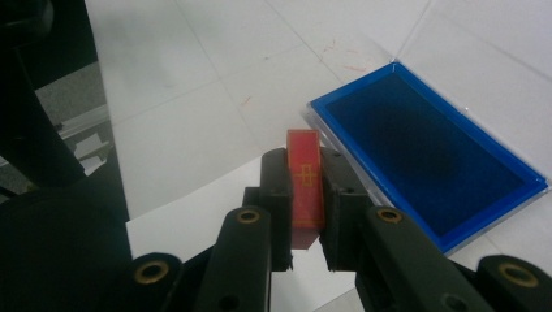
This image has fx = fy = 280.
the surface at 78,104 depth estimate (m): 1.246
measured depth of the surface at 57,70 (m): 1.309
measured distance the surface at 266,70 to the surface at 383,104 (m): 0.114
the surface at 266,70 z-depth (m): 0.267
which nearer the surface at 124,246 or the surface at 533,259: surface at 533,259
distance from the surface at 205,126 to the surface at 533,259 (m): 0.236
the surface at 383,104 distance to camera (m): 0.211
